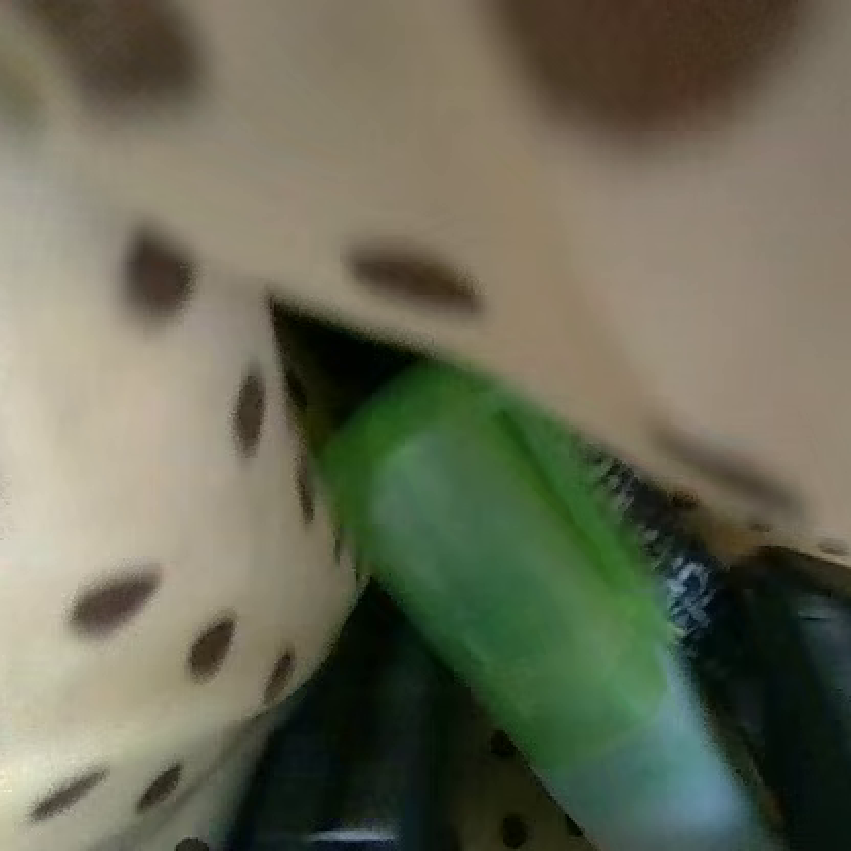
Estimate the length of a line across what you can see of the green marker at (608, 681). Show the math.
True size ≈ 1.9 cm
Endpoints: (520, 751), (678, 628)
Size in the image = √((678 − 520)² + (751 − 628)²) = 200 px
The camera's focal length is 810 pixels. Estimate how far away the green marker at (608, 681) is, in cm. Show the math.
Depth = focal length × true size ÷ size in the image = 810 × 1.9 ÷ 200 = 7.7 cm
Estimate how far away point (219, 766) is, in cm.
6.7
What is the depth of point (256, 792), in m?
0.063
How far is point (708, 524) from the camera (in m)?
0.092
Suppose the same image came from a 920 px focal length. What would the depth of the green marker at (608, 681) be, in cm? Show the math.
Depth = focal length × true size ÷ size in the image = 920 × 1.9 ÷ 200 = 8.7 cm
